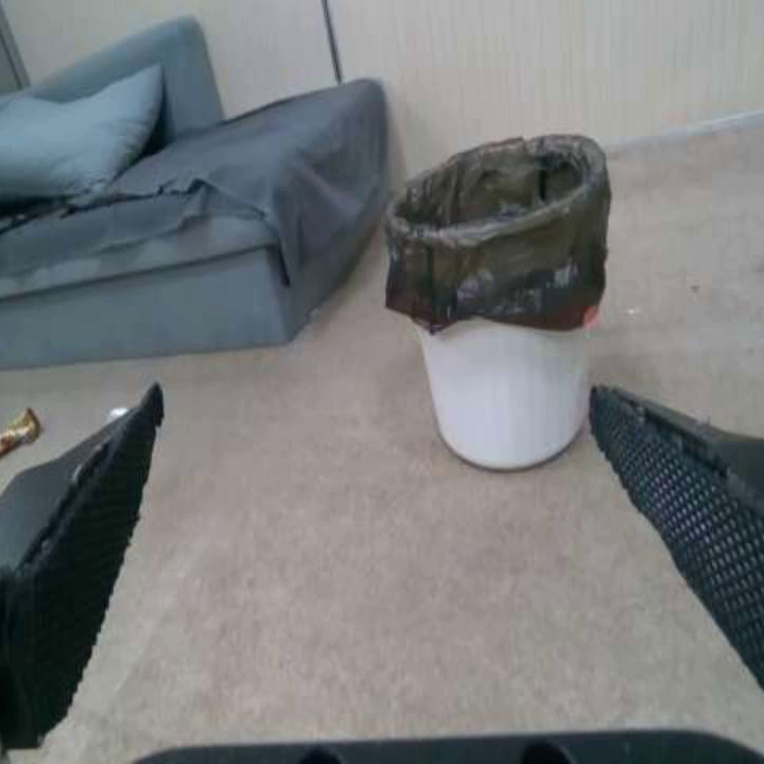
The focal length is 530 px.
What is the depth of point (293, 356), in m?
1.133
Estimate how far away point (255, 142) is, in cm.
123.5
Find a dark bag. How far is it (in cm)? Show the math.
Location: (495, 231)
Endpoints: (387, 235), (606, 232)
Span in pixels = √((606 − 387)² + (235 − 232)²) = 219 px
Physical span ≈ 23.8 cm
Depth = focal length × physical span ÷ span in pixels = 530 × 23.8 ÷ 219 = 57.6 cm
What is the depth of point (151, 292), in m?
1.260
